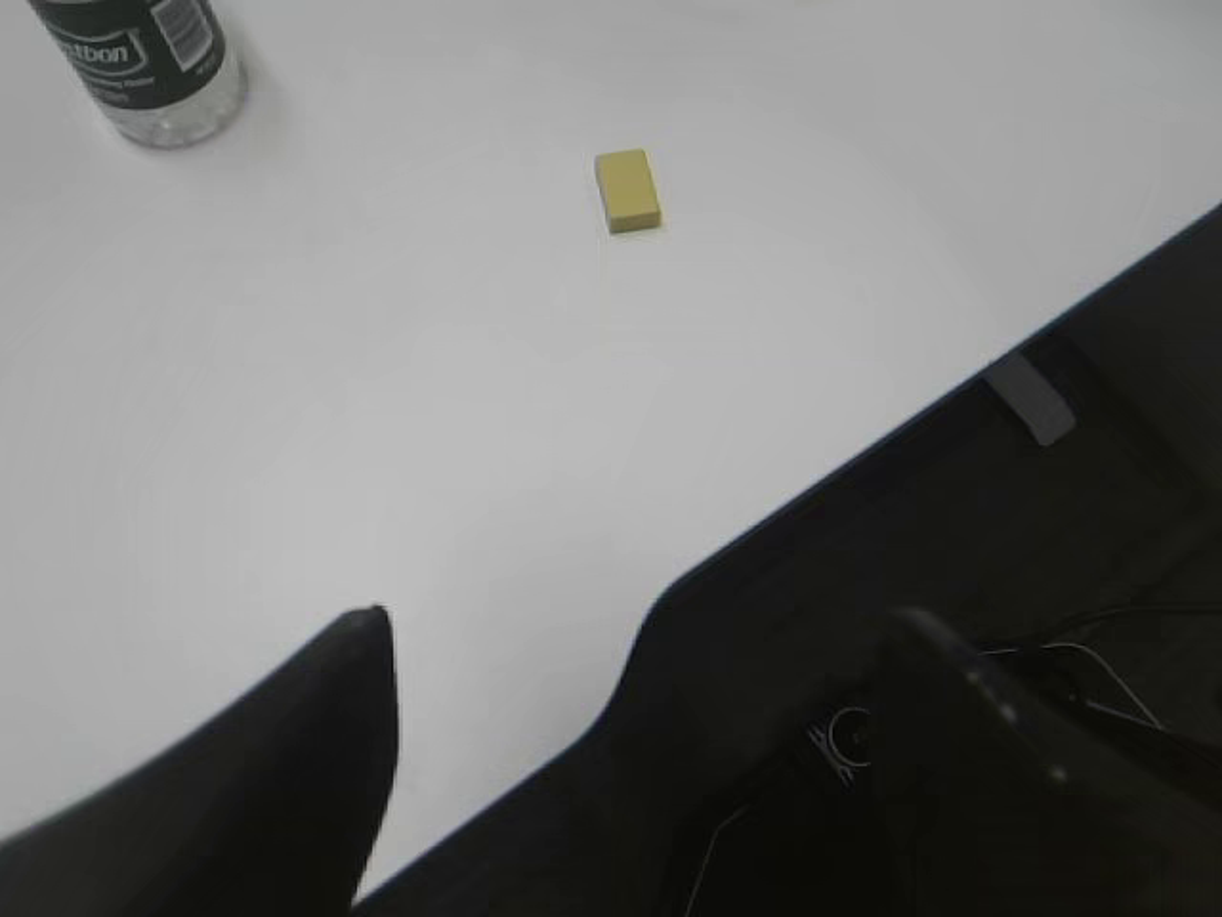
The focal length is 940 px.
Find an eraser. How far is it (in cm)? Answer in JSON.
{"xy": [631, 193], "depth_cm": 37.6}
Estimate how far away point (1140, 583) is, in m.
1.002
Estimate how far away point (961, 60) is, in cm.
42.2
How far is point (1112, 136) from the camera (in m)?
0.405
